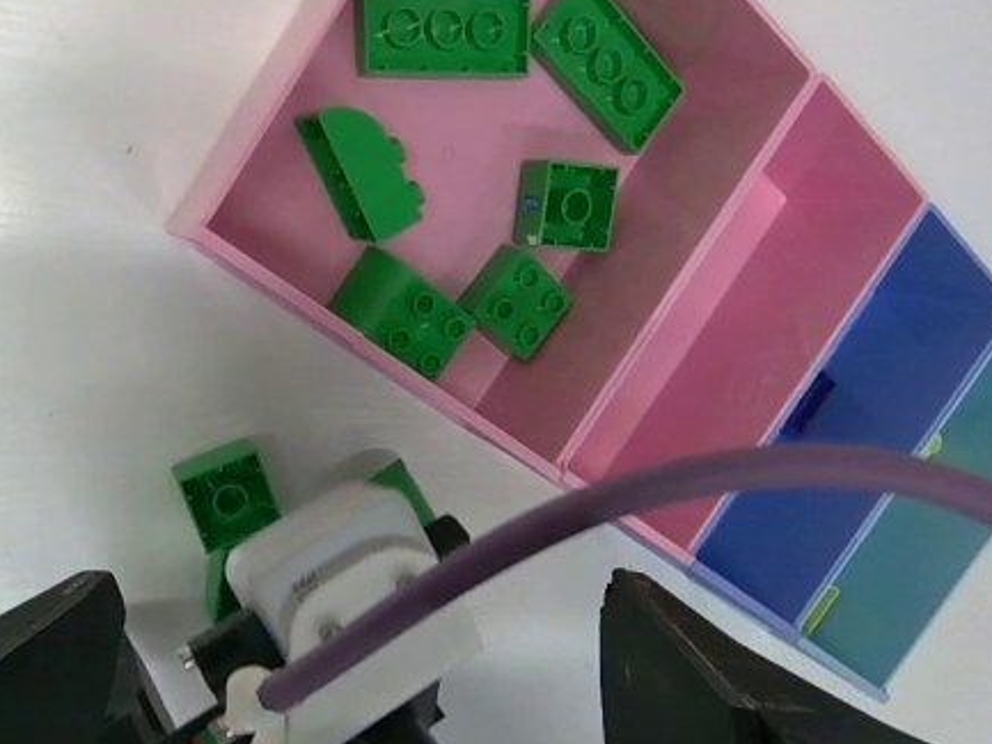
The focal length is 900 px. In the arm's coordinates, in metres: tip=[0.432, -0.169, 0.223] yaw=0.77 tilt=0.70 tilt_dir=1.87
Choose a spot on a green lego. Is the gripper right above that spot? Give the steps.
Green lego: at (596, 53)
Going straight down, the gripper lands at: (154, 404)
Offset right in the image ≈ 0.168 m
Offset up in the image ≈ 0.128 m
Image right, in the arm's axes = (cos(yaw), sin(yaw)) = (cos(0.77), sin(0.77)) = (0.718, 0.696)
Image up, in the arm's axes = (-sin(yaw), cos(yaw)) = (-0.696, 0.718)
Move = offset right * image right + offset up * image up = 0.168 * (0.718, 0.696) + 0.128 * (-0.696, 0.718) = (0.032, 0.209) m
New position = tip + move = (0.432, -0.169) + (0.032, 0.209) = (0.464, 0.040) m
Length of the move = sqrt(0.032^2 + 0.209^2) = 0.211 m
Lined up (within 0.02 m)? 0.211 >= 0.02, so no
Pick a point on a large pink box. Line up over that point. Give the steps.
Large pink box: at (768, 209)
Going straight down, the gripper lands at: (154, 404)
Offset right in the image ≈ 0.271 m
Offset up in the image ≈ 0.076 m
Image right, in the arm's axes = (cos(yaw), sin(yaw)) = (cos(0.77), sin(0.77)) = (0.718, 0.696)
Image up, in the arm's axes = (-sin(yaw), cos(yaw)) = (-0.696, 0.718)
Move = offset right * image right + offset up * image up = 0.271 * (0.718, 0.696) + 0.076 * (-0.696, 0.718) = (0.142, 0.243) m
New position = tip + move = (0.432, -0.169) + (0.142, 0.243) = (0.574, 0.074) m
Length of the move = sqrt(0.142^2 + 0.243^2) = 0.281 m
Lined up to begin with (within 0.02 m)? 0.281 >= 0.02, so no
